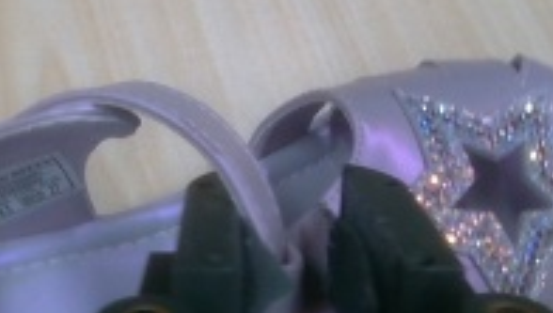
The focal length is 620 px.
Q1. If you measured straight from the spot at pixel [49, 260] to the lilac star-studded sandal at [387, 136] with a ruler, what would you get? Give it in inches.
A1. Around 2.5 in, point to point.

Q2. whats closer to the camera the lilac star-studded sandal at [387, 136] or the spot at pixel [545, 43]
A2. The lilac star-studded sandal at [387, 136] is in front.

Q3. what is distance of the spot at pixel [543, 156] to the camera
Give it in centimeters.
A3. Looks like 12.3 cm.

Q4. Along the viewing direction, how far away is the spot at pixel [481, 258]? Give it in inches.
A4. The camera is 4.3 in from the spot at pixel [481, 258].

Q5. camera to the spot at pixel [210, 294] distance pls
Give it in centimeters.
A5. The camera is 7.3 cm from the spot at pixel [210, 294].

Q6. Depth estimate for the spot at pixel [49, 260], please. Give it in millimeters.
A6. Around 106 mm.

